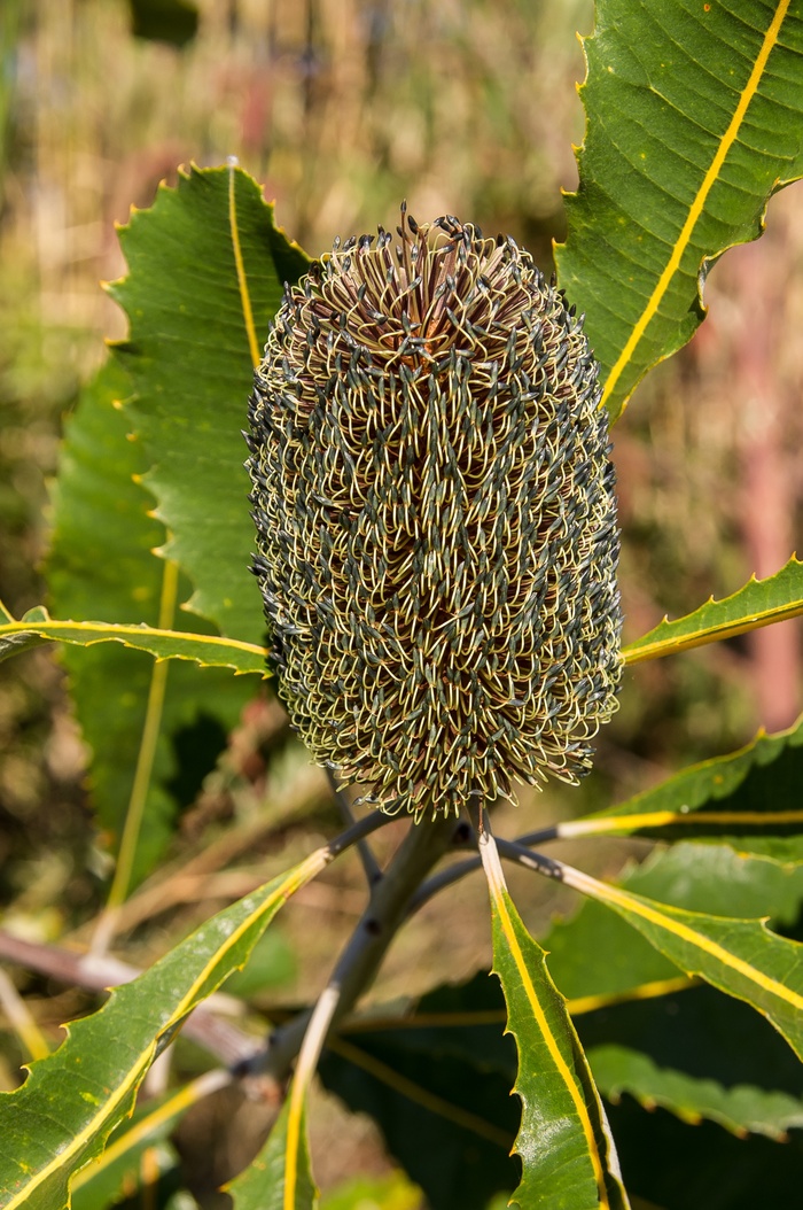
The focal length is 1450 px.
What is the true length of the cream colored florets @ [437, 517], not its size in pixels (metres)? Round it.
0.13 metres

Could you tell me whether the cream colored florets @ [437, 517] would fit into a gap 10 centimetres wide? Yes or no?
Yes

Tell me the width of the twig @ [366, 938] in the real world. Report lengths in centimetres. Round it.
1 centimetre

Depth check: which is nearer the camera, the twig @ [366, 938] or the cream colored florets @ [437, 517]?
The cream colored florets

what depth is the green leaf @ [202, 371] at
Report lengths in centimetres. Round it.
36 centimetres

